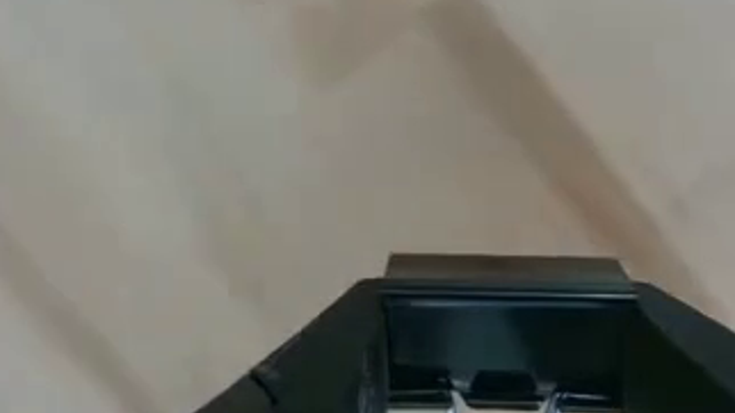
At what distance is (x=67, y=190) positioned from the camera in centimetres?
17.1

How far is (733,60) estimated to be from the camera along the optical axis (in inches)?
5.44

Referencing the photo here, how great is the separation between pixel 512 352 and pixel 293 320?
0.079 m

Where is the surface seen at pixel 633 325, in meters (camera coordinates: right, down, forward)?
(0.034, 0.015, 0.091)

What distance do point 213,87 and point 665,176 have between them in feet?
0.312

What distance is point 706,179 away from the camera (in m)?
0.143

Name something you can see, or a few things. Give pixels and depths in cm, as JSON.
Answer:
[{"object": "binder clip", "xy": [507, 352], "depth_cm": 9.5}]

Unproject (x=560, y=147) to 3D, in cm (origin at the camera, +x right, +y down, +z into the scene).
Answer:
(3.9, -1.2, 14.8)

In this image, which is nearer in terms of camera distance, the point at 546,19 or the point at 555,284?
the point at 555,284

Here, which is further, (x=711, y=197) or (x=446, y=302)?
(x=711, y=197)

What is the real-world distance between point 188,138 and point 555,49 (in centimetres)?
7.9

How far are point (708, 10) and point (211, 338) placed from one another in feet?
0.410

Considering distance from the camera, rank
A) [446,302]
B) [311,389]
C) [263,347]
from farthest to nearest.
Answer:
[263,347]
[446,302]
[311,389]

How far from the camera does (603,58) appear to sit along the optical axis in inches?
5.64

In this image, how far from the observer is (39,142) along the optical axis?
0.171 m

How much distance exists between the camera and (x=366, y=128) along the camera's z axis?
0.509 feet

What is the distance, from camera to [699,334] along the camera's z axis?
0.083 metres

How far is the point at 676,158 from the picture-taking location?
14.3 centimetres
